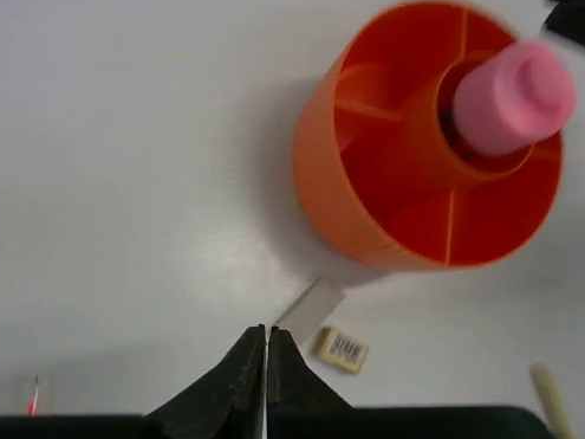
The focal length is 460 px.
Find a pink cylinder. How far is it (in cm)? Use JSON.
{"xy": [518, 98], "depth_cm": 19.4}
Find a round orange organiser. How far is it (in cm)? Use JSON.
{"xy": [390, 189], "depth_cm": 26.9}
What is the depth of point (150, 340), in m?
0.29
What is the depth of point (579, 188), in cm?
39.6
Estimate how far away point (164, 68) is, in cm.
30.0
